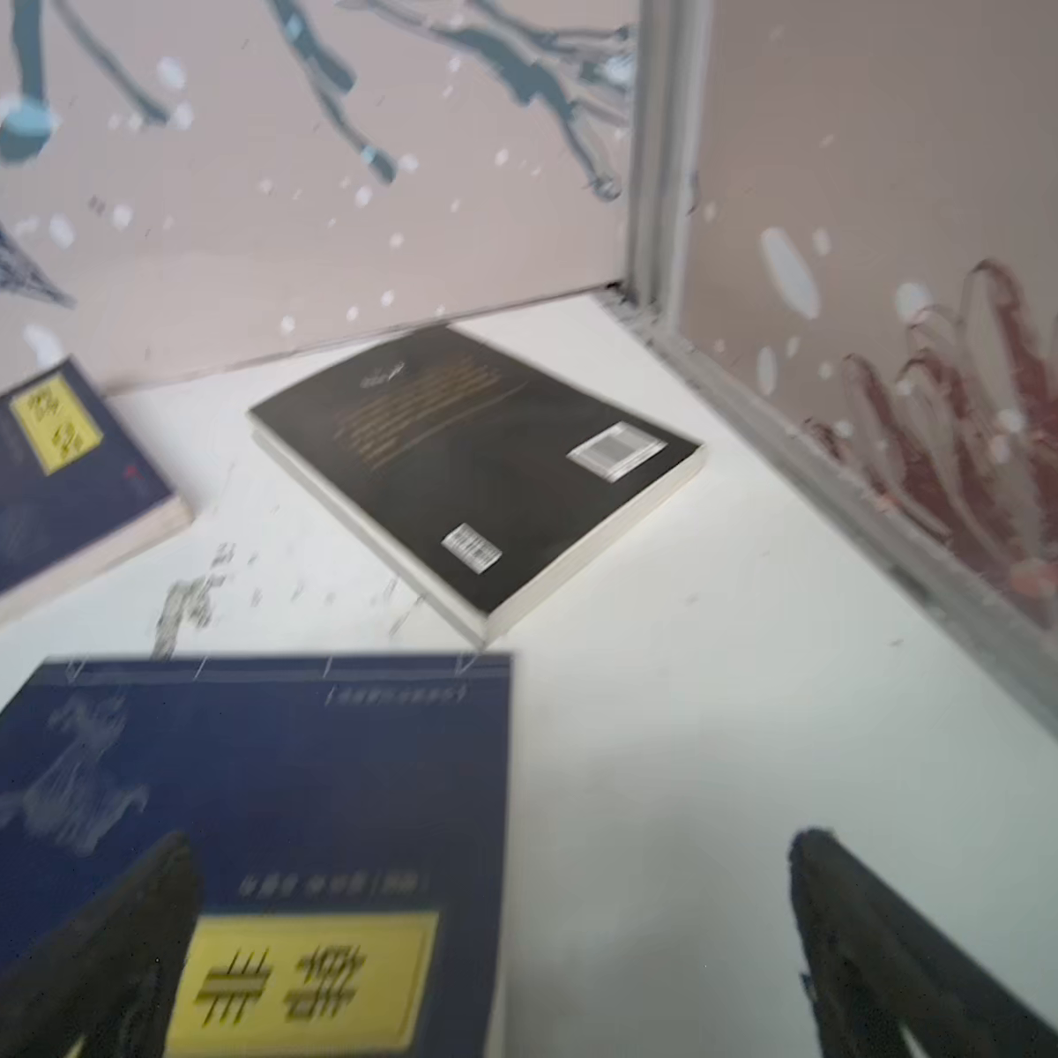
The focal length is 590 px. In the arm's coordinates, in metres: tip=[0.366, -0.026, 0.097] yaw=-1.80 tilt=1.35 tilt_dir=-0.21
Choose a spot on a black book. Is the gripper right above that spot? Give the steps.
Black book: pixel (481, 460)
Where the gripper would land: (517, 1019)
Error right in the image ≈ -0.014 m
Error up in the image ≈ 0.203 m
Image right, in the arm's axes = (cos(yaw), sin(yaw)) = (cos(-1.80), sin(-1.80)) = (-0.227, -0.974)
Image up, in the arm's axes = (-sin(yaw), cos(yaw)) = (0.974, -0.227)
Move = error right × image right + error up × image up = -0.014 × (-0.227, -0.974) + 0.203 × (0.974, -0.227) = (0.201, -0.032) m
Goal = tip + move = (0.366, -0.026) + (0.201, -0.032) = (0.567, -0.058) m
Distance to move = √(0.201² + (-0.032)²) = 0.204 m
Lined up (within 0.02 m)? 0.204 ≥ 0.02, so no
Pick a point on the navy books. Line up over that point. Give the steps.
Navy books: pixel (252, 778)
Where the gripper would land: (517, 1019)
Error right in the image ≈ -0.083 m
Error up in the image ≈ 0.055 m
Image right, in the arm's axes = (cos(yaw), sin(yaw)) = (cos(-1.80), sin(-1.80)) = (-0.227, -0.974)
Image up, in the arm's axes = (-sin(yaw), cos(yaw)) = (0.974, -0.227)
Move = error right × image right + error up × image up = -0.083 × (-0.227, -0.974) + 0.055 × (0.974, -0.227) = (0.072, 0.068) m
Goal = tip + move = (0.366, -0.026) + (0.072, 0.068) = (0.438, 0.042) m
Distance to move = √(0.072² + 0.068²) = 0.099 m
Lined up to begin with (within 0.02 m)? 0.099 ≥ 0.02, so no
